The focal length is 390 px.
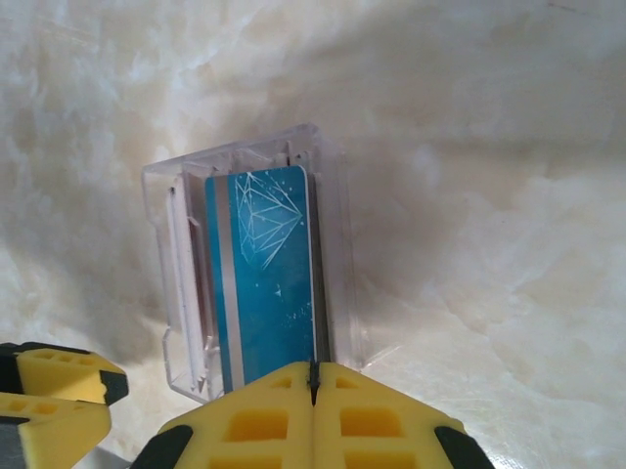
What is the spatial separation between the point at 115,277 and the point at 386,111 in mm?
212

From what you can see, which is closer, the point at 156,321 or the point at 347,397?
the point at 347,397

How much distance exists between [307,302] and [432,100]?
0.100 metres

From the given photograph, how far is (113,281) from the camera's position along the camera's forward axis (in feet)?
0.873

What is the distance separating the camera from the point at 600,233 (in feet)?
0.425

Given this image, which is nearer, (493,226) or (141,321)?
(493,226)

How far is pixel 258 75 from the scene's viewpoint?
18.8cm

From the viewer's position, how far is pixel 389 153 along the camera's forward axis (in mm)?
161

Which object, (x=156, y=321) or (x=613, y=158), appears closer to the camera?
(x=613, y=158)

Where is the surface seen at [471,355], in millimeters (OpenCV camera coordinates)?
(64, 47, 155)

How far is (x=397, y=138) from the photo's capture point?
0.521 ft

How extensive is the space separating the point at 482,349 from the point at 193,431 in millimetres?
127

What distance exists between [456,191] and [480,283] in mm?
38

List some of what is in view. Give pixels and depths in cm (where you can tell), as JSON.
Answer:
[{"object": "stand", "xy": [177, 283]}, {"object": "blue card", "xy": [262, 275], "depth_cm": 10.6}]

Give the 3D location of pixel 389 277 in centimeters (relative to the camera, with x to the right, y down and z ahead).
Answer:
(3.3, 1.7, 16.8)

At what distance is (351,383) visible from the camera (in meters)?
0.079

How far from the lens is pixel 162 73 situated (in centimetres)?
21.9

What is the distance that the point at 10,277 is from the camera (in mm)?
341
